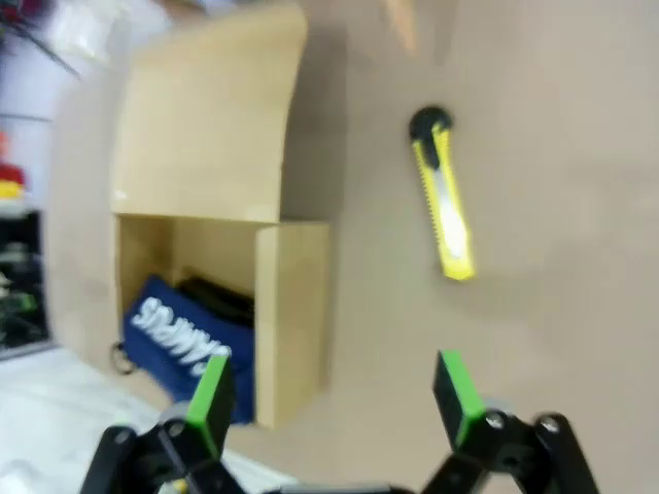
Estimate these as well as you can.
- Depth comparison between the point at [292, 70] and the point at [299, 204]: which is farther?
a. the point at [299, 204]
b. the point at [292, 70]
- a
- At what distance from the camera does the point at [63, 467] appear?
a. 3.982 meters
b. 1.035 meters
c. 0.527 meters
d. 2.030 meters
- b
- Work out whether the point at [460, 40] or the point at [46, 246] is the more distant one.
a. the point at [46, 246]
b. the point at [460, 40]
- a
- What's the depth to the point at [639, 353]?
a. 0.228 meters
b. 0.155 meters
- a
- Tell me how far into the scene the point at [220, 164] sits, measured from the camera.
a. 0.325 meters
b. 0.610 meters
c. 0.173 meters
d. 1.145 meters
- a
